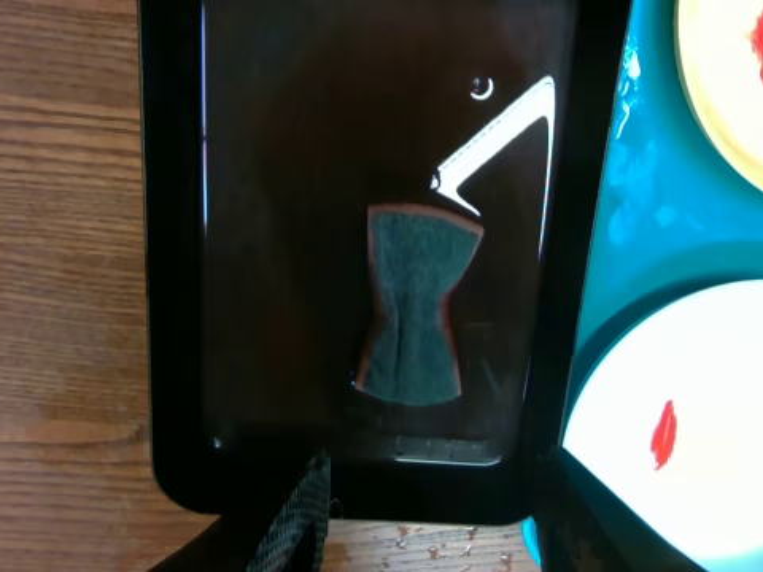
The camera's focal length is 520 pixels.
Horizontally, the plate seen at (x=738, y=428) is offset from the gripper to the right.
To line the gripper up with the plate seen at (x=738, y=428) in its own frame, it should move 17.0 cm to the right and 12.4 cm down.
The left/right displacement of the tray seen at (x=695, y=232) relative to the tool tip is 13.3 cm to the right.
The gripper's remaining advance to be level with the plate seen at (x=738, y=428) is 15.2 cm.
